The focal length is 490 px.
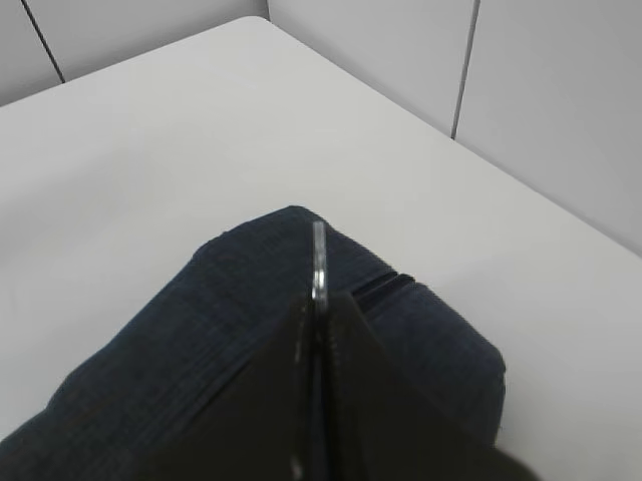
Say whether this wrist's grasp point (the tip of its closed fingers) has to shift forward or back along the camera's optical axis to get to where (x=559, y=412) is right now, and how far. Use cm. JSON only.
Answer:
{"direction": "forward", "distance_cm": 20.2}

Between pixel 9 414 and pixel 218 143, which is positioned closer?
pixel 9 414

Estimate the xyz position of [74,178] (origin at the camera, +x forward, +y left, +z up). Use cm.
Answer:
(52.2, 26.1, 4.6)

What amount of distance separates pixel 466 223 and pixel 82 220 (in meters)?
0.364

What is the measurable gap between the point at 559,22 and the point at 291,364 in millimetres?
382

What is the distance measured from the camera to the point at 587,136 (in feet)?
1.313

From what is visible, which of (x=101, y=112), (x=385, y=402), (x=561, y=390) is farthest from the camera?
(x=101, y=112)

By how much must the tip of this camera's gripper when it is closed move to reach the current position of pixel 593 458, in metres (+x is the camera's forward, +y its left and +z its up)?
(0.180, -0.166, -0.118)

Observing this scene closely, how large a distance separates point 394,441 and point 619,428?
32.3 centimetres

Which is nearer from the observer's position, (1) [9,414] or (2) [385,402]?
(2) [385,402]

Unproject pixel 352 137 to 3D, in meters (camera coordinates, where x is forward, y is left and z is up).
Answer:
(0.546, -0.033, 0.094)

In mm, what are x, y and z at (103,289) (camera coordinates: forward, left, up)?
(418, 185, -56)

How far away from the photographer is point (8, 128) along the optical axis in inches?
23.44

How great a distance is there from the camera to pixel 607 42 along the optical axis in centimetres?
34.9

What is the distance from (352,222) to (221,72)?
1.065 feet

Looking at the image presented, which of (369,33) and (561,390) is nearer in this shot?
(561,390)

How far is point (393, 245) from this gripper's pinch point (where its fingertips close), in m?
0.322

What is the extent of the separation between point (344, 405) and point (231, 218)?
40.9cm

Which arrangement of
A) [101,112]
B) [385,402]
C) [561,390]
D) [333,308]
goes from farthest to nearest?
1. [101,112]
2. [561,390]
3. [333,308]
4. [385,402]

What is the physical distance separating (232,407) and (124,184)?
483mm

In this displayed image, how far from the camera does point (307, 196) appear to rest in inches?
19.11

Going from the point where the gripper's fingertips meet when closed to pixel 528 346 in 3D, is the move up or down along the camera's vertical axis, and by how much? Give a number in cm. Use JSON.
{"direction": "down", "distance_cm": 6.5}

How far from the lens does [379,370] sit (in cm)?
8.3

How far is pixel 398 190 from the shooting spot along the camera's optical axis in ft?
1.586

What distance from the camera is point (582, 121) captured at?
1.305 feet

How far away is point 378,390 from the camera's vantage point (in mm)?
77

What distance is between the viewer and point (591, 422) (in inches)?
12.49
